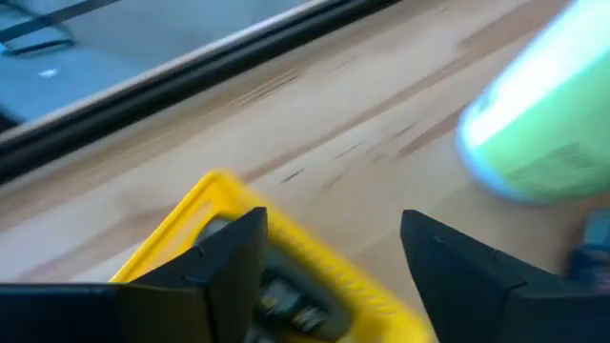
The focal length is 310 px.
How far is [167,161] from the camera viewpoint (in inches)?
9.68

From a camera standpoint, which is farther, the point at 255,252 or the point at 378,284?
the point at 378,284

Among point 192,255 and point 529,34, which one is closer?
point 192,255

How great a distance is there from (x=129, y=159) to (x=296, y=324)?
181 millimetres

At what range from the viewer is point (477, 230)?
0.233 m

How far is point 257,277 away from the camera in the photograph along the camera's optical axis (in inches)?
3.66

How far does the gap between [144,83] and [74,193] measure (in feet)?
0.332

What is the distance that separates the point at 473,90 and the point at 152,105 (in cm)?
27.8

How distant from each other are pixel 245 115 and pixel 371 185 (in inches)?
4.70

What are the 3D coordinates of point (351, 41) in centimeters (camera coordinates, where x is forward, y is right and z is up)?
(29.2, 4.2, 12.6)

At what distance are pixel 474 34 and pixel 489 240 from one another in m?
0.199

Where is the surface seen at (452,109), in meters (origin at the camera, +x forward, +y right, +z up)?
(0.269, 0.127, 0.057)

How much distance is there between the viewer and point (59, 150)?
240 millimetres

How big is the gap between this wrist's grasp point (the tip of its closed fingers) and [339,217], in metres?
0.126

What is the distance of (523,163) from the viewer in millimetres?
208

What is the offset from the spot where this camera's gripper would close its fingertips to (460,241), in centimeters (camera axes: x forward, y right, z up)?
(-3.2, 2.9, 0.2)

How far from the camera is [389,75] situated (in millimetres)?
279

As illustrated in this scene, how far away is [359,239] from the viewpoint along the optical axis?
9.00 inches

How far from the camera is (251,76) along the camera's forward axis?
0.904 ft

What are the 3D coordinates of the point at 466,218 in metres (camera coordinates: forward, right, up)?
(0.235, 0.122, -0.034)

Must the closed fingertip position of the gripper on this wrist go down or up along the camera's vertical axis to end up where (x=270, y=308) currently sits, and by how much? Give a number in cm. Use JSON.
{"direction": "down", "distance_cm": 5.9}

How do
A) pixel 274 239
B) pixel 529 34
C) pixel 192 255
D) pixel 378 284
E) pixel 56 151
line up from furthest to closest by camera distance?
1. pixel 529 34
2. pixel 56 151
3. pixel 378 284
4. pixel 274 239
5. pixel 192 255

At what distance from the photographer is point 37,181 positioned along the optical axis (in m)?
0.238

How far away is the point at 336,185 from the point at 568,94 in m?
0.149

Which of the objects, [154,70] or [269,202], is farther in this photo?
[154,70]

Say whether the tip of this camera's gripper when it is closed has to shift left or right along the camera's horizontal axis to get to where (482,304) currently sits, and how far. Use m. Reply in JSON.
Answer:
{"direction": "right", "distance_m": 0.027}

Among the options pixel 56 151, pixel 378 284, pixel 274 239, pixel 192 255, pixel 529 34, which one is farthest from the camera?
pixel 529 34
